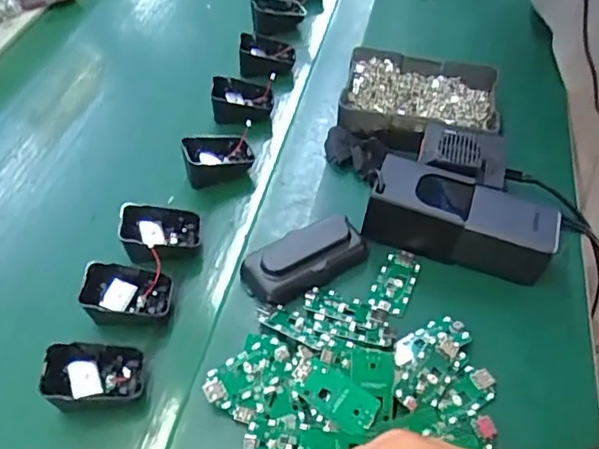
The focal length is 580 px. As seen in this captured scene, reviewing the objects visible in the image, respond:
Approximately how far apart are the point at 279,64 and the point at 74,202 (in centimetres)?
29.6

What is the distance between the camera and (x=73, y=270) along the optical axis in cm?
51.3

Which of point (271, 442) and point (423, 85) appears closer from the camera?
point (271, 442)

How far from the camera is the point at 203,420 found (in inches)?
16.35

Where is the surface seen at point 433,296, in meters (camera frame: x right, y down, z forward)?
(0.112, 0.061, 0.487)

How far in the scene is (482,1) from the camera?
0.887 m

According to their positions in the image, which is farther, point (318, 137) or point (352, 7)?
point (352, 7)

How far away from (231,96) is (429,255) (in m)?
0.285

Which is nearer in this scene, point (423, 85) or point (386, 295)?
point (386, 295)

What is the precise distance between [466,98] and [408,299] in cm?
25.9

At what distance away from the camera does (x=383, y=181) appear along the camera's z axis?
0.496 metres

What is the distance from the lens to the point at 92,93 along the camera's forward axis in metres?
0.694

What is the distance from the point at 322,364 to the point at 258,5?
512 mm

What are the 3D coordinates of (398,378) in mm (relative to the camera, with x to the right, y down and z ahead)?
(72, 112, 424)

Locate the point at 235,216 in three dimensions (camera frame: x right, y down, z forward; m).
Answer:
(-0.062, -0.008, 0.555)

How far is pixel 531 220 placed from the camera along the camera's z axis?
0.481 meters

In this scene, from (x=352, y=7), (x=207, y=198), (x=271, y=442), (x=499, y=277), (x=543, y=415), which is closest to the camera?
(x=271, y=442)

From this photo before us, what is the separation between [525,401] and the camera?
0.443 meters

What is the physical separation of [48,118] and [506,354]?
56.5cm

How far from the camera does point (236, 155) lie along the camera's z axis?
594 mm

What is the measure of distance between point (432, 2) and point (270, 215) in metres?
0.507

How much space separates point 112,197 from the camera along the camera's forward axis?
22.21 inches

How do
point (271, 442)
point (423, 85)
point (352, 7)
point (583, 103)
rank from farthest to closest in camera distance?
point (352, 7)
point (583, 103)
point (423, 85)
point (271, 442)
